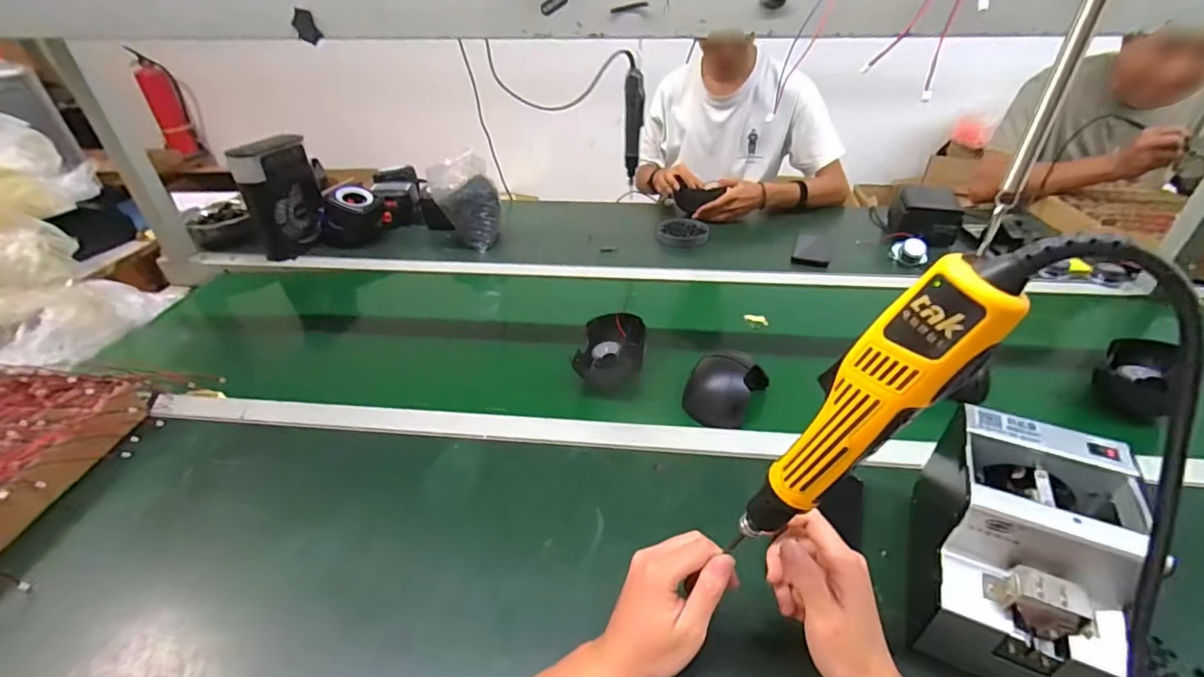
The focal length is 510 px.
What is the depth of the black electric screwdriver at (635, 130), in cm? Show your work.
Edge pixels: (632, 61), (631, 184)
Actual span across the line of sight ≈ 24.9 cm
Span in the image = √((632 - 631)² + (184 - 61)²) = 123 px
Distance from the camera = focal length · actual span / span in the image = 510 · 24.9 / 123 = 103.2 cm
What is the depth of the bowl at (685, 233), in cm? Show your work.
Edge pixels: (655, 233), (709, 233)
Actual span across the line of sight ≈ 12.4 cm
Span in the image = 709 - 655 = 54 px
Distance from the camera = focal length · actual span / span in the image = 510 · 12.4 / 54 = 117.1 cm
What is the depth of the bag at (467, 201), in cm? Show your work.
Edge pixels: (447, 159), (489, 249)
Actual span across the line of sight ≈ 21.8 cm
Span in the image = √((489 - 447)² + (249 - 159)²) = 99 px
Distance from the camera = focal length · actual span / span in the image = 510 · 21.8 / 99 = 112.3 cm
